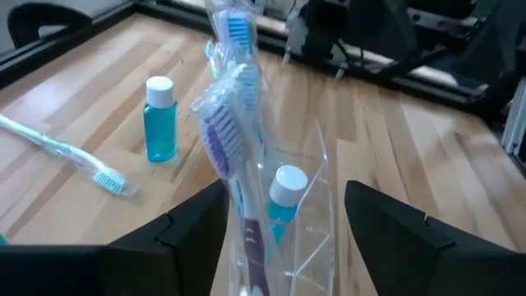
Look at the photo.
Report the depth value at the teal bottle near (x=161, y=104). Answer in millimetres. The depth is 237 millimetres.
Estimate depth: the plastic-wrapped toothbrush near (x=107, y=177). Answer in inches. 9.6 inches, roughly.
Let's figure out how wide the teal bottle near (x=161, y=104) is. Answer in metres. roughly 0.029 metres
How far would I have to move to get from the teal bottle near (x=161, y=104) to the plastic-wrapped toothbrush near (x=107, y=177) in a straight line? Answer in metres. They're about 0.085 metres apart.
